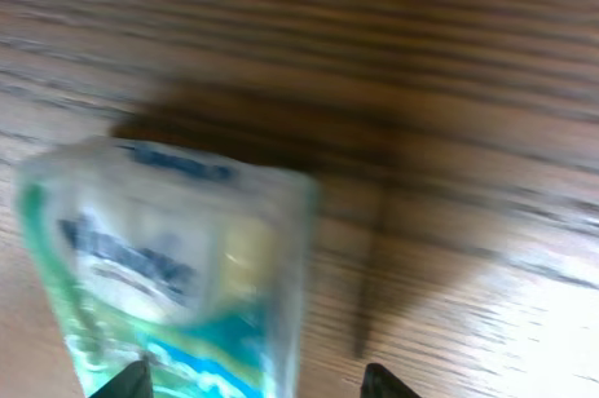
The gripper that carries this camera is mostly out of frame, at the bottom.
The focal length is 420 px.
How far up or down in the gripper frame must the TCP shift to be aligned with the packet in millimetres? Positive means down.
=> -39
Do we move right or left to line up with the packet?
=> left
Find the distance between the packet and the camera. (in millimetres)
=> 79
